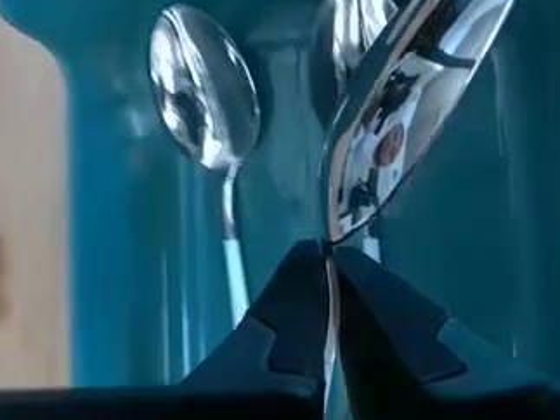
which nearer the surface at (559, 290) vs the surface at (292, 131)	The surface at (559, 290).
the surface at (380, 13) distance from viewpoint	16.1 centimetres.
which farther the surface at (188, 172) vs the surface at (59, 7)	The surface at (188, 172).
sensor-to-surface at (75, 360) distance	16.1 centimetres.
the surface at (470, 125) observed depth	17.3 centimetres.
